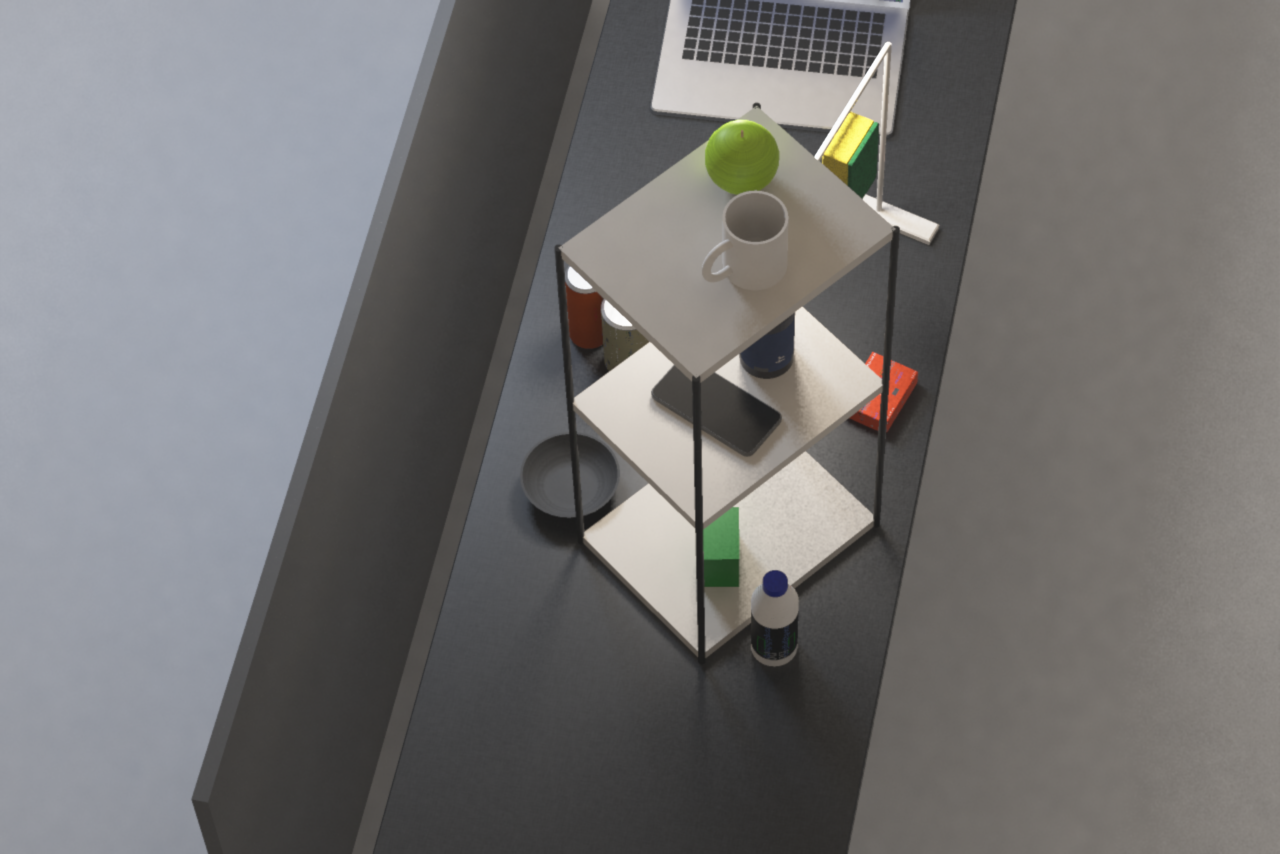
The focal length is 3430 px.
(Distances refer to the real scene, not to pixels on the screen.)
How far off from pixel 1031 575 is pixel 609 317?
1.034m

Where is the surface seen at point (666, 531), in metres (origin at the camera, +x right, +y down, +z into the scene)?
(0.033, 0.129, 4.221)

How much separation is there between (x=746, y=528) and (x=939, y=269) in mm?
470

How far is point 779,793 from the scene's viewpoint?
404.5cm

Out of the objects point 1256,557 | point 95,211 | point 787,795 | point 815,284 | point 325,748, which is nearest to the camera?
point 815,284

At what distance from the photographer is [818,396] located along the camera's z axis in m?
3.956

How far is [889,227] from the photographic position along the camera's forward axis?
3.705 meters

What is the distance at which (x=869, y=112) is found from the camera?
4.560 meters

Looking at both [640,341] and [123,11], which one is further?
[123,11]

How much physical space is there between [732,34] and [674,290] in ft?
3.424

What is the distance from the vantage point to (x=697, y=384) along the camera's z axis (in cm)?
361.1

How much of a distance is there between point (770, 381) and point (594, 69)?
81.3 cm

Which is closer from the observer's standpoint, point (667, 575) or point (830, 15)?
point (667, 575)

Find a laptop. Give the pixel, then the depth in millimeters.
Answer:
(779,60), 4610 millimeters

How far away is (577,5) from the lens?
17.974ft

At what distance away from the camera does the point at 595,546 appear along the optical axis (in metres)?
4.212

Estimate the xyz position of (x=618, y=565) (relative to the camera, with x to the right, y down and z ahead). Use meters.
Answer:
(-0.026, 0.169, 4.197)

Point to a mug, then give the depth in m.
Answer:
(751, 242), 3.595 m

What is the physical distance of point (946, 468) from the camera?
512.0 centimetres
